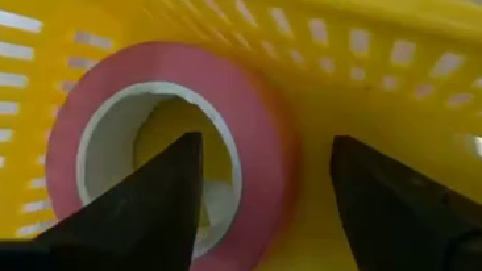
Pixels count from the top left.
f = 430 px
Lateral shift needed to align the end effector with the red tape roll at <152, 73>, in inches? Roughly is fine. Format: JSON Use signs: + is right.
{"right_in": -1}

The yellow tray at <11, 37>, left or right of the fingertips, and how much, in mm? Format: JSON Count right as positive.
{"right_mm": -58}

